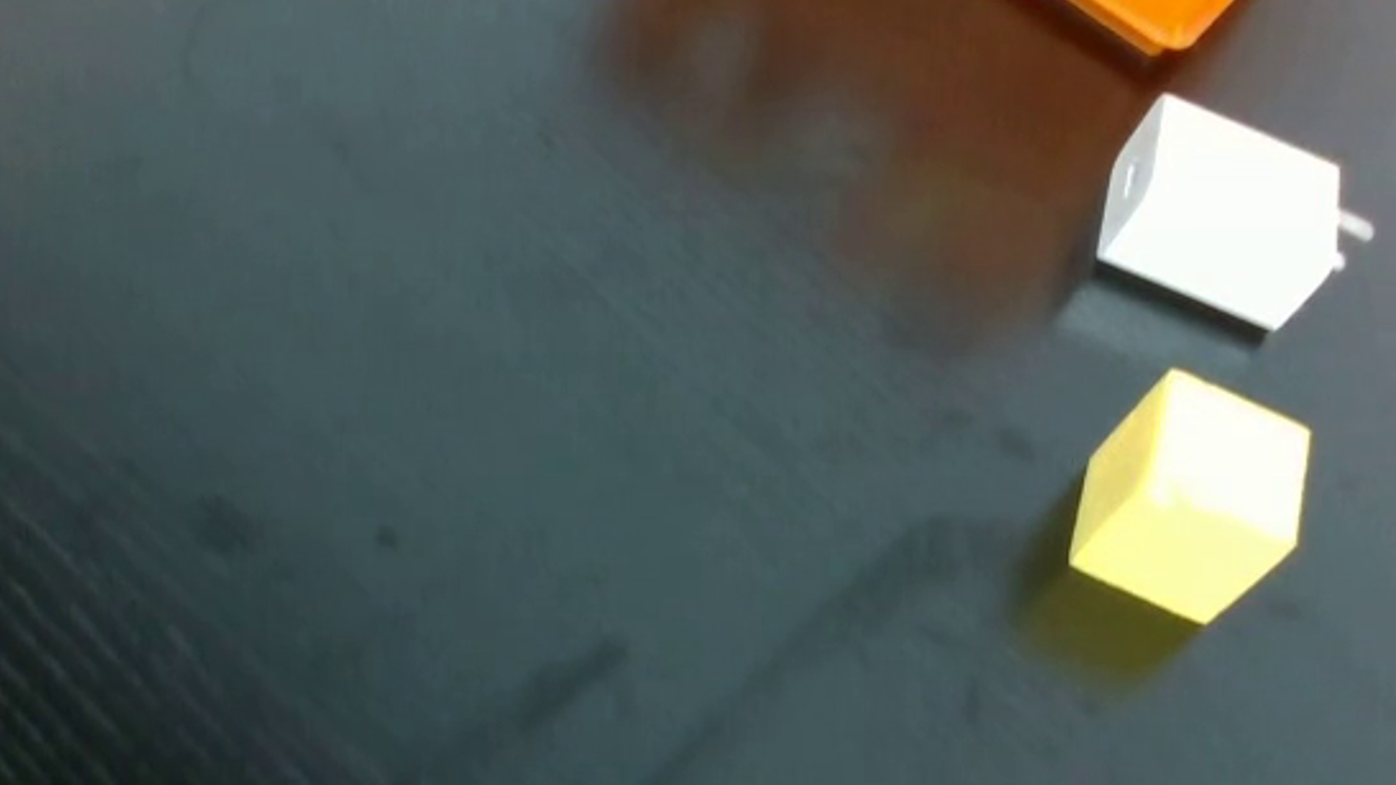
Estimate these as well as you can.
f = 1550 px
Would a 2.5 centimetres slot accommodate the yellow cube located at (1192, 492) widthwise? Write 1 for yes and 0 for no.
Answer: 0
